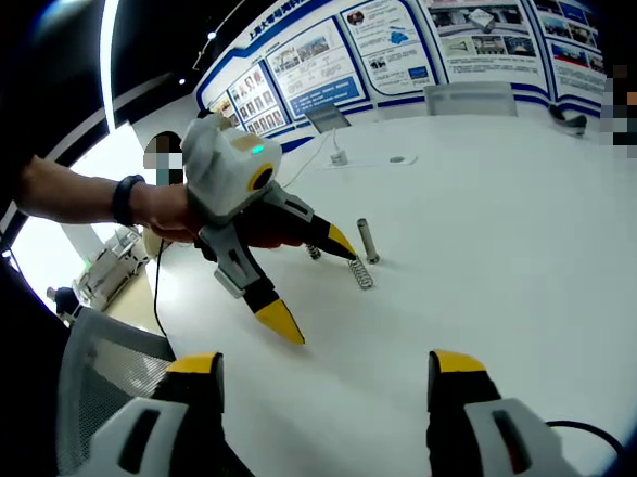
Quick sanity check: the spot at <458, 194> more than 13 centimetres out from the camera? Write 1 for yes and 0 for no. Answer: 1
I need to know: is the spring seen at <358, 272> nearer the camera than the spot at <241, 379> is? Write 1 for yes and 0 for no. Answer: 0
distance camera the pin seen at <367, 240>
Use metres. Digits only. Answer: 0.251
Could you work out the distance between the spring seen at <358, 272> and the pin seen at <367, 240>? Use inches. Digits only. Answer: 1.6
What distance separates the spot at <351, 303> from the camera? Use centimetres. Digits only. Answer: 23.2
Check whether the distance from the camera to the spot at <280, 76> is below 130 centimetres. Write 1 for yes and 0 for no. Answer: 0
